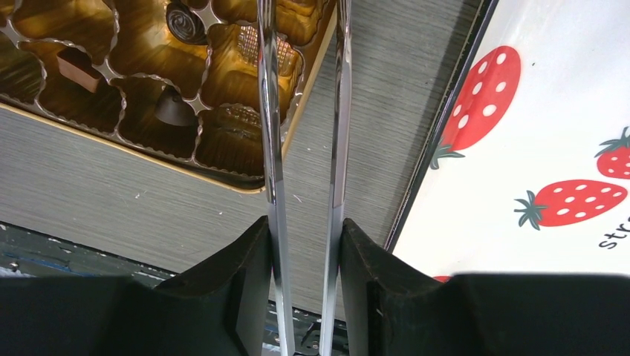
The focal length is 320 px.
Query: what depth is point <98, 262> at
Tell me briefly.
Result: The distance between the lens and point <98, 262> is 38.2cm.
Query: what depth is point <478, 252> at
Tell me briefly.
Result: The distance between the lens and point <478, 252> is 27.1cm.
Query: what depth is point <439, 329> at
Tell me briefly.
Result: The distance between the lens and point <439, 329> is 4.2cm.
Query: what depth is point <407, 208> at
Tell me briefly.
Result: The distance between the lens and point <407, 208> is 23.2cm.
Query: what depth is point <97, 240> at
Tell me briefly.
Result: The distance between the lens and point <97, 240> is 35.2cm.
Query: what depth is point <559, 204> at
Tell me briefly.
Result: The distance between the lens and point <559, 204> is 22.6cm.
